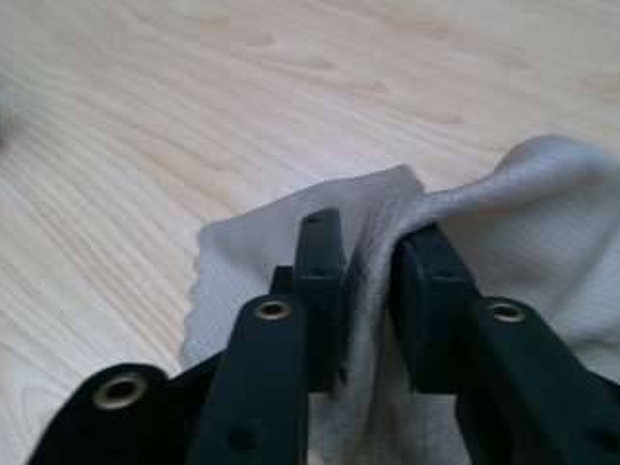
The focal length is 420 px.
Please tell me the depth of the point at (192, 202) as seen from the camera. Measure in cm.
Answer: 22 centimeters or so.
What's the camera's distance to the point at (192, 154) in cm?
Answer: Around 23 centimeters.
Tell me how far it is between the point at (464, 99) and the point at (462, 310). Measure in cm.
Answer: About 18 centimeters.
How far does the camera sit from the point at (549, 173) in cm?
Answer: It's about 10 centimeters away.
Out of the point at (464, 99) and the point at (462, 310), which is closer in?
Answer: The point at (462, 310) is nearer.
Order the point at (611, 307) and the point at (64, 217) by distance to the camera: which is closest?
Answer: The point at (611, 307) is closer.
